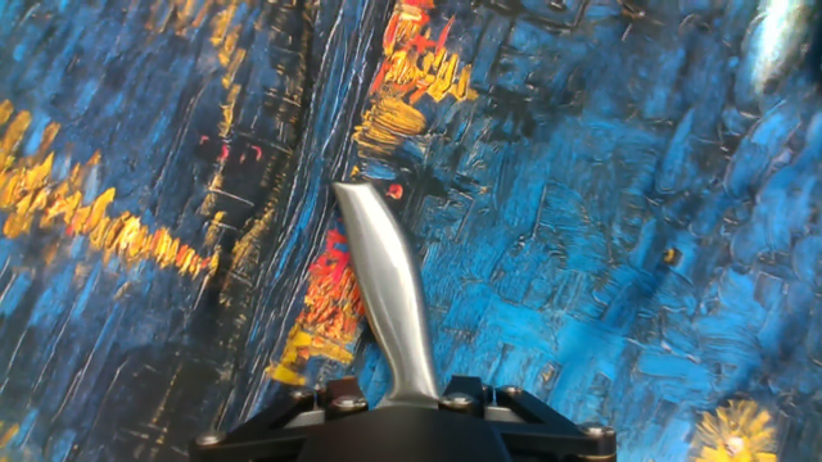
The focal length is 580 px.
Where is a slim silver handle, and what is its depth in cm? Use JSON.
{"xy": [387, 271], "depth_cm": 28.9}
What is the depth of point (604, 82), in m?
0.312
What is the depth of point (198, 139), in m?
0.307
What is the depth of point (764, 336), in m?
0.309
